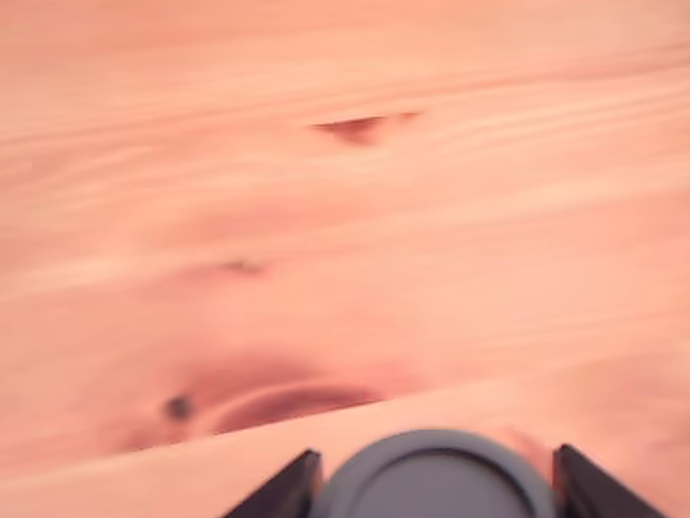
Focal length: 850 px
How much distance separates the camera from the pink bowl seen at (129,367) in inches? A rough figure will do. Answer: This photo doesn't show any pink bowl.
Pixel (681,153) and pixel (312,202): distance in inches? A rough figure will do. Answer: roughly 4 inches
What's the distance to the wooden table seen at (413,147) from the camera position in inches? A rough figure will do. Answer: Somewhere near 10 inches.
